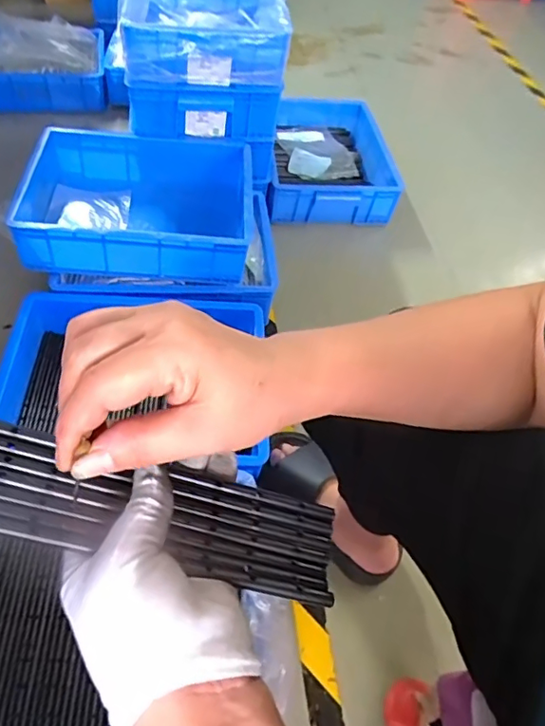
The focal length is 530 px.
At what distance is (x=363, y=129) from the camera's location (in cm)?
140.9

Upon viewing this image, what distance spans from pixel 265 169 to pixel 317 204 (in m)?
0.146

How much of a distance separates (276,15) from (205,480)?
3.312 ft

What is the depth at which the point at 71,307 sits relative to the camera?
89.9 centimetres

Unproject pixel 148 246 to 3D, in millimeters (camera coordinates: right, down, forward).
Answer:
(-209, -197, 872)

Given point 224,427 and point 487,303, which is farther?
point 487,303

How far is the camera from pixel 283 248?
47.53 inches

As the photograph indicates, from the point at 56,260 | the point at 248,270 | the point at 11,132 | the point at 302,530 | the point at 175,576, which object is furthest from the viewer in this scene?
the point at 11,132

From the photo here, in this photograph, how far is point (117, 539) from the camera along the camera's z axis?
0.239 m

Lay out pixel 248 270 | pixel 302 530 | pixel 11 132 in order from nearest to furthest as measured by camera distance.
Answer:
1. pixel 302 530
2. pixel 248 270
3. pixel 11 132

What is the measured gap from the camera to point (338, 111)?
1438 millimetres

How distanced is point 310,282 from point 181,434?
102.6cm

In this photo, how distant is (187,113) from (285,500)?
3.093ft

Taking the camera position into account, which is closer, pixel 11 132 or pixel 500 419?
pixel 500 419

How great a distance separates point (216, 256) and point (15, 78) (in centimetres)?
99.0

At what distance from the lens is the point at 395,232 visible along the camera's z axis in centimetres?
125.9

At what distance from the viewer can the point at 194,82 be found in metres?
0.977

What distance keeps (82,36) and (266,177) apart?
3.085 ft

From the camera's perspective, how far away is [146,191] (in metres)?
1.065

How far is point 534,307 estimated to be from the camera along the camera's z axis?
35.3cm

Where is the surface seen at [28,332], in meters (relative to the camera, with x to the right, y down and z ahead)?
(-0.421, -0.053, 0.883)

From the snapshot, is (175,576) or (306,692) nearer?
(175,576)

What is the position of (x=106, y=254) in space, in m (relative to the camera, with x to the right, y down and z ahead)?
(-0.286, -0.187, 0.889)
